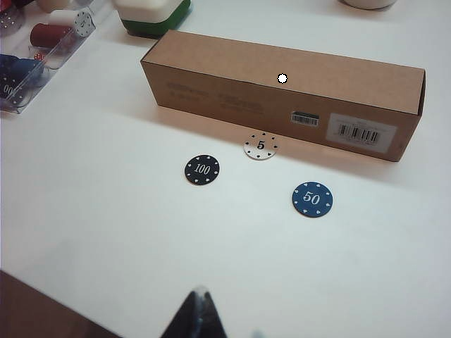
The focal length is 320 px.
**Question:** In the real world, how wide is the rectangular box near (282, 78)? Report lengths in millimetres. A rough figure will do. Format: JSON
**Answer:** {"estimate_mm": 91}

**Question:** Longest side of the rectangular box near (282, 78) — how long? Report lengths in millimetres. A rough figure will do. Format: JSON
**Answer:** {"estimate_mm": 289}

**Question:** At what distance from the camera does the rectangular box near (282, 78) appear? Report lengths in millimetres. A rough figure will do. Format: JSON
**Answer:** {"estimate_mm": 320}

